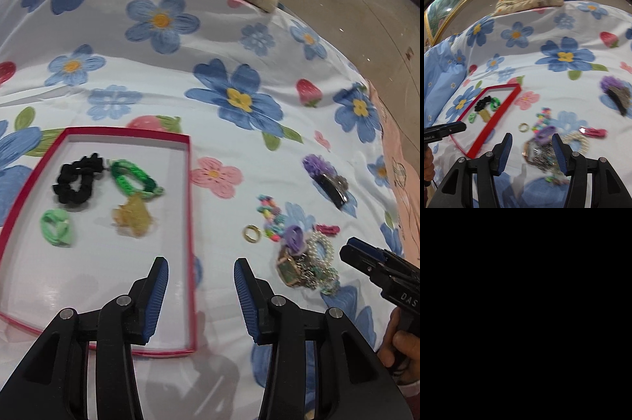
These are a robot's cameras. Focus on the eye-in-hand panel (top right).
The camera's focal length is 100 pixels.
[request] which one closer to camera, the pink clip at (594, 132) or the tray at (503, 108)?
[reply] The pink clip.
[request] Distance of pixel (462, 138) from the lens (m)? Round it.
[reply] Around 0.27 metres.
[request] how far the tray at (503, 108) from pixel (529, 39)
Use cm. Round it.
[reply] Around 40 centimetres.
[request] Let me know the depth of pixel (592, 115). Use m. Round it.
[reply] Around 0.19 metres.
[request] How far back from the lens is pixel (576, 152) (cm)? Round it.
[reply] Around 7 centimetres.
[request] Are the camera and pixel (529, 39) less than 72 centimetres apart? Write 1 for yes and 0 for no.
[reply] 1
